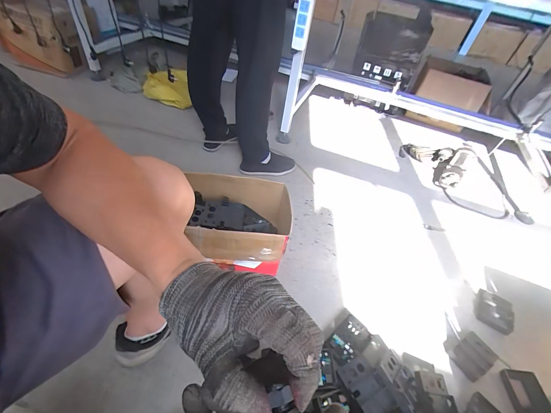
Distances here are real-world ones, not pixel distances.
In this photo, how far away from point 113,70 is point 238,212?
124.9 cm

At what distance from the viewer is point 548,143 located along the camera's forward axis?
1.271 meters

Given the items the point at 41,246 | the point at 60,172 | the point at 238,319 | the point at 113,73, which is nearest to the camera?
the point at 238,319

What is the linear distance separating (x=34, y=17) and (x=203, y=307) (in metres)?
1.896

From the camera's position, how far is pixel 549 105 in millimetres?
1391

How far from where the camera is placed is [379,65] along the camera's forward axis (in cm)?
143.3

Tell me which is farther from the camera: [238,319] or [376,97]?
[376,97]

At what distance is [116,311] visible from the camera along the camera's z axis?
43.0cm

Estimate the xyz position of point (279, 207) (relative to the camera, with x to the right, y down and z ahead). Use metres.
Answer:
(0.016, 0.002, 0.956)

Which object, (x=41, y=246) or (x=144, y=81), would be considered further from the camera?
(x=144, y=81)

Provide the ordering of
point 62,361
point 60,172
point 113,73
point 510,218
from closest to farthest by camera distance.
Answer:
point 60,172, point 62,361, point 510,218, point 113,73

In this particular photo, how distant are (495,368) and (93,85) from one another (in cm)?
212.9

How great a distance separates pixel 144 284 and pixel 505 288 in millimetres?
1075

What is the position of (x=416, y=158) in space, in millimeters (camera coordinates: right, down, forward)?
(700, -236, 1384)

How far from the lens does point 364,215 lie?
115.4 cm

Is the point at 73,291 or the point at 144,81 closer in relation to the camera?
the point at 73,291

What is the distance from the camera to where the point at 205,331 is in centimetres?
20.1

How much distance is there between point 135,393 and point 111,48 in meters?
1.626

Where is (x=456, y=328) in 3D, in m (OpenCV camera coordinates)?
(0.539, 0.363, 0.828)

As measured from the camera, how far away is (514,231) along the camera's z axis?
1.123 metres

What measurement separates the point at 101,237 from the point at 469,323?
1021mm

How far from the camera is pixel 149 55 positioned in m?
1.429

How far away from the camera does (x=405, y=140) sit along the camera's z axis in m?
1.664
